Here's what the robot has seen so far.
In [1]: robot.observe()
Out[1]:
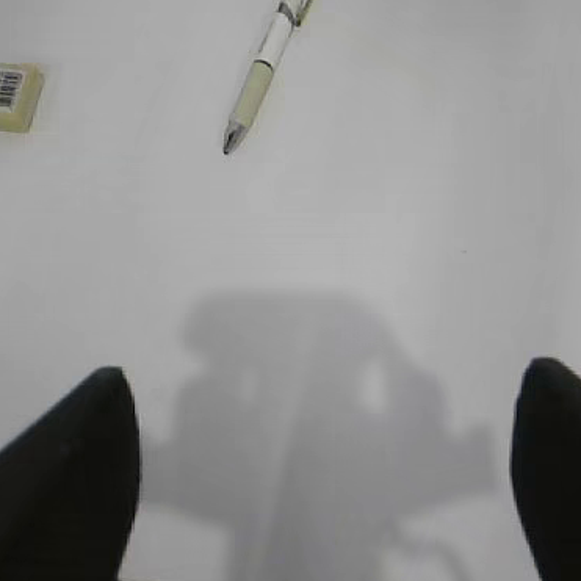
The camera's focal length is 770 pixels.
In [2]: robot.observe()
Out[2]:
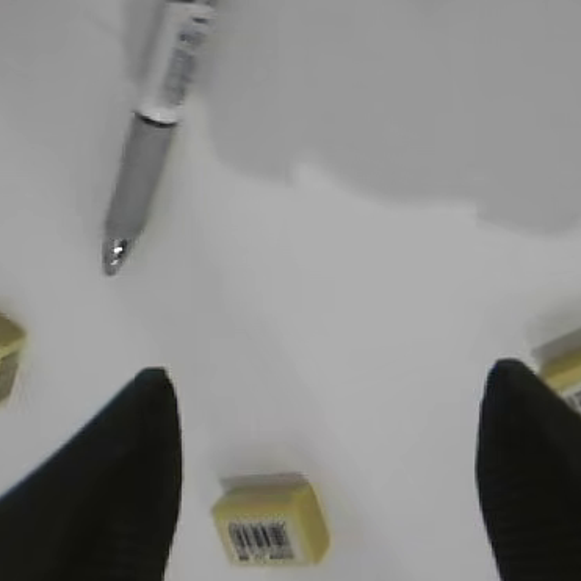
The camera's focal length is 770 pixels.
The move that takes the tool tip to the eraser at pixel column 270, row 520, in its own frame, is 1.7 centimetres to the left, 9.3 centimetres down and 7.8 centimetres forward.
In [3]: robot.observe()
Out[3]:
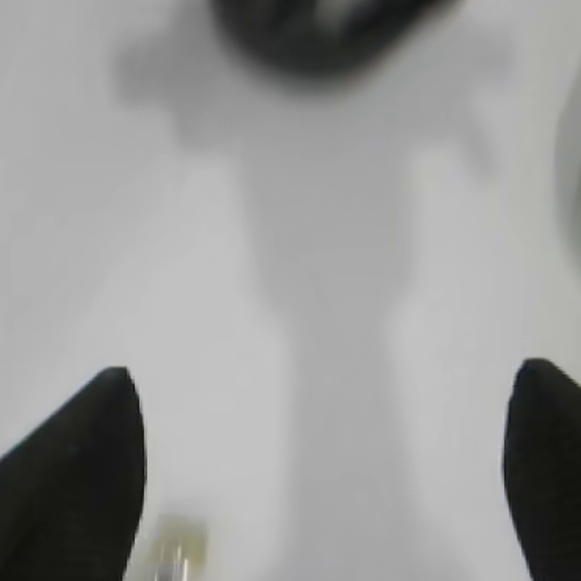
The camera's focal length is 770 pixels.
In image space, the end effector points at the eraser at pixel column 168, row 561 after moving down.
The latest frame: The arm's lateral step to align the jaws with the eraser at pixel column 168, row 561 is 6.1 centimetres to the left.
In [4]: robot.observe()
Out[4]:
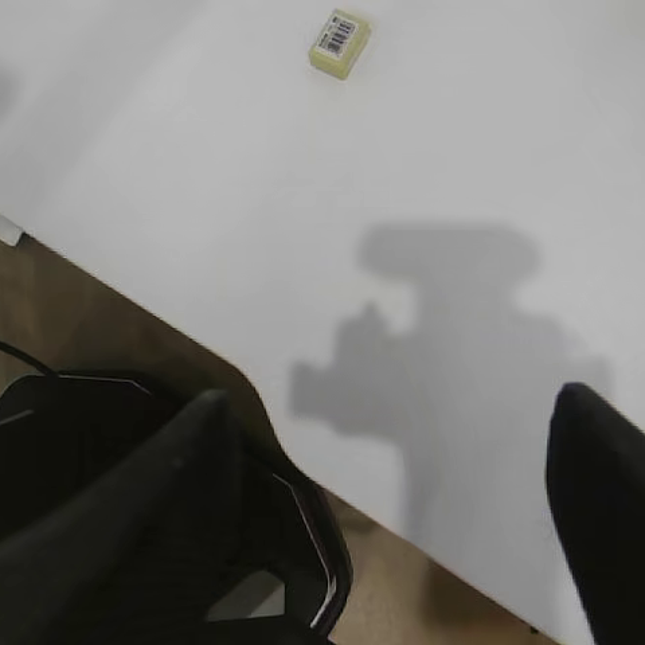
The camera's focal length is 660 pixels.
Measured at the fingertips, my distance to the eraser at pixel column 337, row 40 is 28.1 centimetres.
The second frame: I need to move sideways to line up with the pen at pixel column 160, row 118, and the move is 4.5 centimetres to the left.
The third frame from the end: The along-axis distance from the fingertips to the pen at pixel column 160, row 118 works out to 11.2 centimetres.
